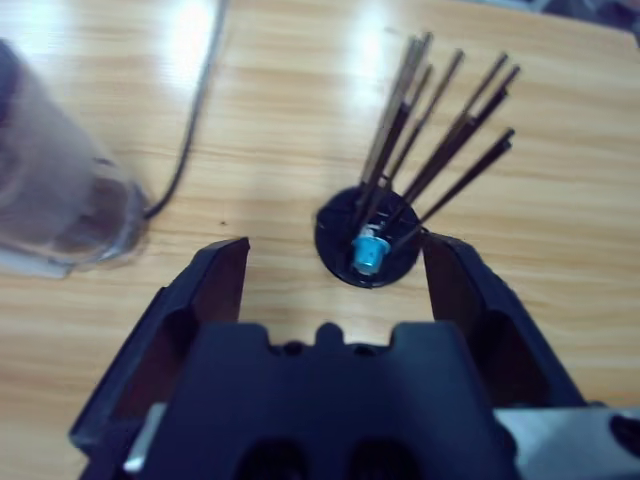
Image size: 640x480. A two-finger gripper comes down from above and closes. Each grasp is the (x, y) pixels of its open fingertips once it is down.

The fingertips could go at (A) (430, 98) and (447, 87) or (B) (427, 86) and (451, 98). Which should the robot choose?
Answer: B

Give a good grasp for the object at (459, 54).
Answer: [[428, 87], [450, 98]]

